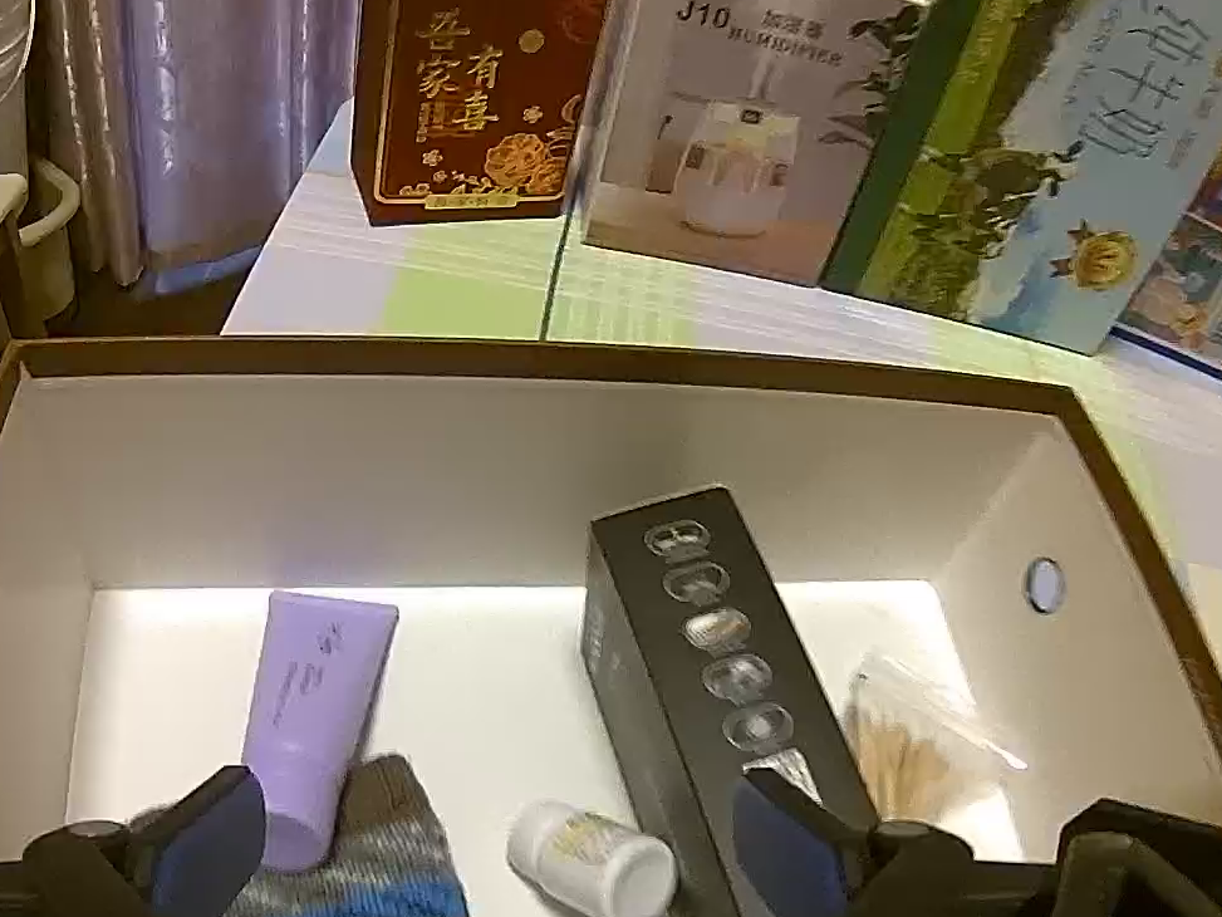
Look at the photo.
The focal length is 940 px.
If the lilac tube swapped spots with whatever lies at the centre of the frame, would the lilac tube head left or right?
right
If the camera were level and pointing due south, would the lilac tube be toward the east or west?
east
